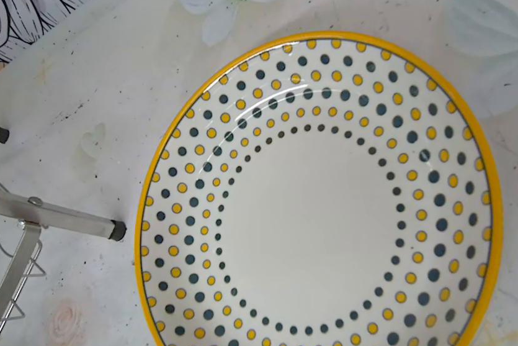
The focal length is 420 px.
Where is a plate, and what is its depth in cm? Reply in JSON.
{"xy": [317, 240], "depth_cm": 26.0}
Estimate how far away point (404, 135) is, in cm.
23.7
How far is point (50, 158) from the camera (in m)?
0.44
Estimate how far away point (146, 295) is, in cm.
26.2
